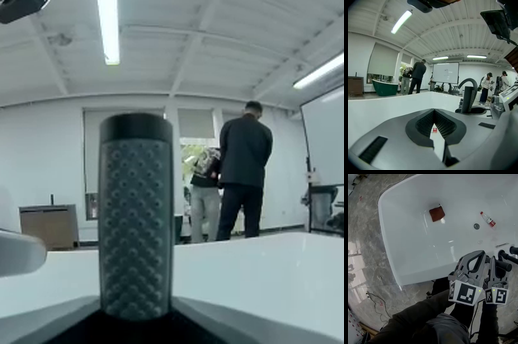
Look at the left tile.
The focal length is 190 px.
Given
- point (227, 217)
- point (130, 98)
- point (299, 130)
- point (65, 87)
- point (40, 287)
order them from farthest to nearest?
point (299, 130)
point (130, 98)
point (65, 87)
point (227, 217)
point (40, 287)

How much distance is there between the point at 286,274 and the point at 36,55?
3.411 metres

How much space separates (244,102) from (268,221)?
2.504m

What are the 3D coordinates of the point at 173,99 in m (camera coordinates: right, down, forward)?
(0.045, -1.394, 3.681)

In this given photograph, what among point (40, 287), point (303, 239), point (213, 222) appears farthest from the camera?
point (213, 222)

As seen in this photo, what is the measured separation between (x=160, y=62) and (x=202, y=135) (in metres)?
1.527

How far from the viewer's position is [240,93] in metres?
3.722

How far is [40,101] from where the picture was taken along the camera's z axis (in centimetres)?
297.4

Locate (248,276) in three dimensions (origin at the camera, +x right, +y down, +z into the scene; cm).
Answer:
(30.5, 38.8, 66.3)

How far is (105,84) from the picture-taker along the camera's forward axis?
10.351 feet

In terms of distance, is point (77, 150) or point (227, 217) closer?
point (227, 217)

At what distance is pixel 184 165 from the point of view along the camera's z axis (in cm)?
362.6

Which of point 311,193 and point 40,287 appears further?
point 311,193

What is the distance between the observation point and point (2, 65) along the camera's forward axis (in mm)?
2029

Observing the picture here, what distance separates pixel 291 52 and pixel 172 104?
219.6 centimetres

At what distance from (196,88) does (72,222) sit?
313.9 centimetres

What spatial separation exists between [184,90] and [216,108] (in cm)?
78.6

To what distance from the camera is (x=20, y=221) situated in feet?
7.051

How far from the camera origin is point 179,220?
2.678 metres

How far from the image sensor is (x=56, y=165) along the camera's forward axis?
294.4 centimetres

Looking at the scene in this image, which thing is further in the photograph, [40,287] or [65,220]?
[65,220]

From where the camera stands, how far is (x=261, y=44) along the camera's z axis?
253.6 centimetres

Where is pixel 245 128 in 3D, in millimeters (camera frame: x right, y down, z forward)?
(689, -408, 1793)
